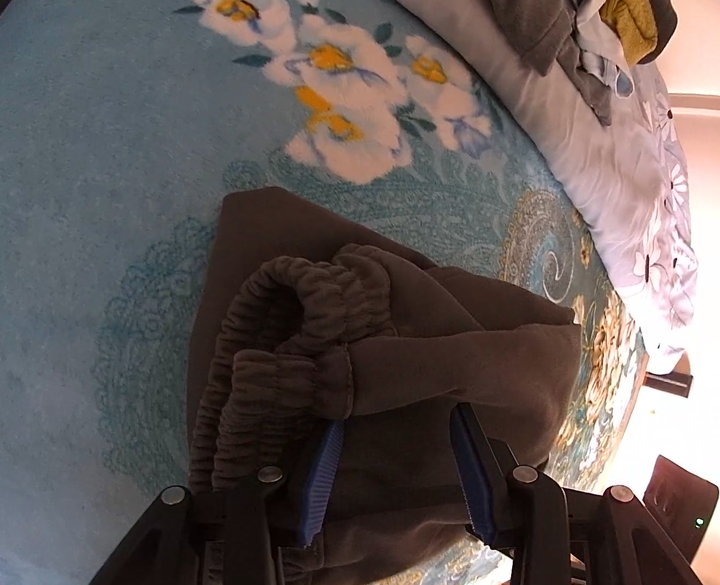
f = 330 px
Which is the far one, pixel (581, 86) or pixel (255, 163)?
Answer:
It's pixel (581, 86).
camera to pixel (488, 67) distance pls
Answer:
Maybe 17.8cm.
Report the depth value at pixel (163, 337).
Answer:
About 11.9cm from the camera.
